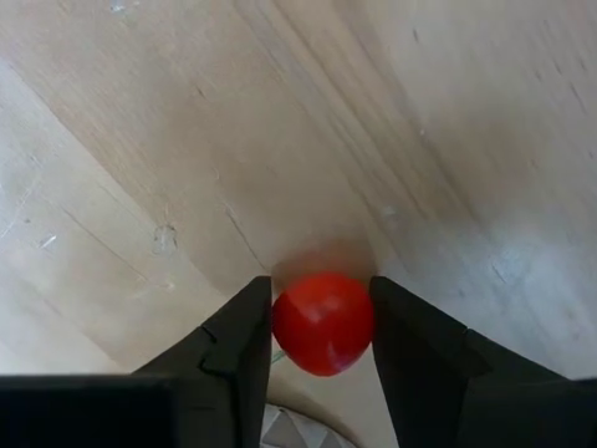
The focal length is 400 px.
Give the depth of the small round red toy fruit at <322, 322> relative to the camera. About 9.2 centimeters
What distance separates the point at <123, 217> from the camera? About 9.8 centimeters
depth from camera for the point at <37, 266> About 10.4 centimeters
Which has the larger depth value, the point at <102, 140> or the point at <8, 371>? The point at <8, 371>
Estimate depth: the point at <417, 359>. About 7.5 centimeters
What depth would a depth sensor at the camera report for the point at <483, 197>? About 9.4 centimeters
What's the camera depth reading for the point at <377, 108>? About 8.7 centimeters
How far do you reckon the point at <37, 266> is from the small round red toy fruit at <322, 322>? About 7.6 centimeters
